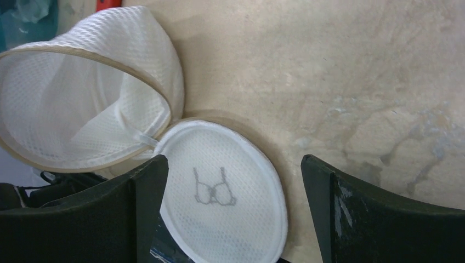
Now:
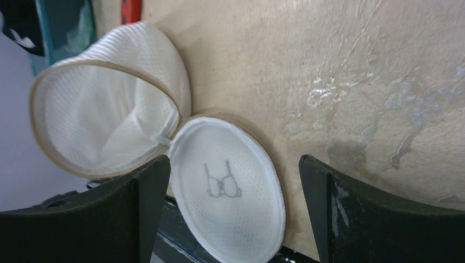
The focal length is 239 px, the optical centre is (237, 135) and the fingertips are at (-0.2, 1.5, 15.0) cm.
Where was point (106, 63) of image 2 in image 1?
[91, 54]
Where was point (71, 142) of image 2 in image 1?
[31, 129]
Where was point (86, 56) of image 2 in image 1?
[66, 41]
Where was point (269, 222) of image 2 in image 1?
[267, 234]
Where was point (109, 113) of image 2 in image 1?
[81, 104]
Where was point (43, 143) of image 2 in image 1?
out of view
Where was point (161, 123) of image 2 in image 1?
[148, 122]
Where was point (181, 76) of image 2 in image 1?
[176, 73]
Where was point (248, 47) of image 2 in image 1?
[260, 52]
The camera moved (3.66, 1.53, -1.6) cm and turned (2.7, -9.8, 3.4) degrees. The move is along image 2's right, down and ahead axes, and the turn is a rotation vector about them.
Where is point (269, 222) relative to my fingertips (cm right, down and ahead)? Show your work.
In image 1: (267, 234)
Lens distortion: small
Without the rotation = (267, 234) rotated by (-2.7, 9.8, -3.4) degrees = (318, 248)
Disparity in x = 318 - 269 = 49 px
Pixels from centre = 318 - 237 = 81 px
Depth = (focal length · move right - pixels from centre · move ahead) / disparity = (239 · 3.66 - 81 · (-1.6)) / 49 = (874.74 - (-129.6)) / 49 = 1004.34 / 49 = 20.5 cm
Right of the camera = (x - centre x) · depth / focal length = (269 - 237) · 20.5 / 239 = 2.7 cm
Down from the camera = (y - centre y) · depth / focal length = (222 - 135) · 20.5 / 239 = 7.5 cm
From the fingertips = (right, down, depth) - fingertips = (2.7, 7.5, 20.5) - (-0.2, 1.5, 15.0) = (2.9, 6.0, 5.5) cm
If I closed now, would that point be between the fingertips? no
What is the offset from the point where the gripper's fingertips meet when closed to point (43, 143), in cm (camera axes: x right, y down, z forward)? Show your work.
In image 1: out of view, so can't triangulate
Depth ≈ 26.9 cm
Right of the camera ≈ -22.1 cm
Down from the camera ≈ 1.0 cm
From the fingertips = (right, down, depth) - fingertips = (-22.1, 1.0, 26.9) - (-0.2, 1.5, 15.0) = (-21.9, -0.5, 11.9) cm
If I closed now, would that point be between the fingertips? no
